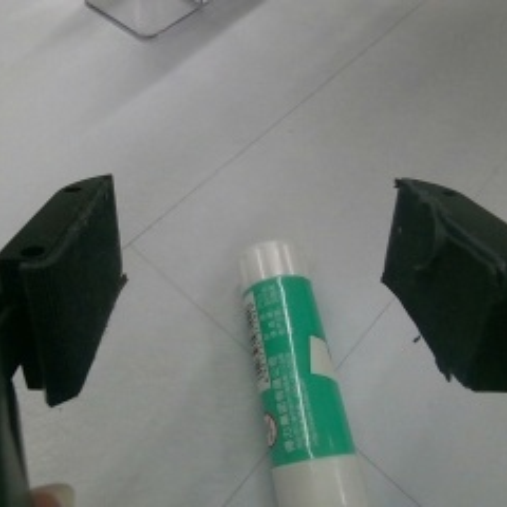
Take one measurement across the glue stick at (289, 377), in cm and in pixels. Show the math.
Physical size ≈ 2.3 cm
Endpoints: (259, 383), (332, 371)
Size in the image = sqrt((332 - 259)^2 + (383 - 371)^2) = 74 px
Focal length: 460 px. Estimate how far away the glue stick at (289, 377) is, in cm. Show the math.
Depth = focal length * physical size / size in the image = 460 * 2.3 / 74 = 14.3 cm
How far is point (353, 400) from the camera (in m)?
0.158
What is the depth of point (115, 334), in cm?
16.9
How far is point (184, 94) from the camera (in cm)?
23.1
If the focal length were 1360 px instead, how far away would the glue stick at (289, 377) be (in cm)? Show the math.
Depth = focal length * physical size / size in the image = 1360 * 2.3 / 74 = 42.3 cm
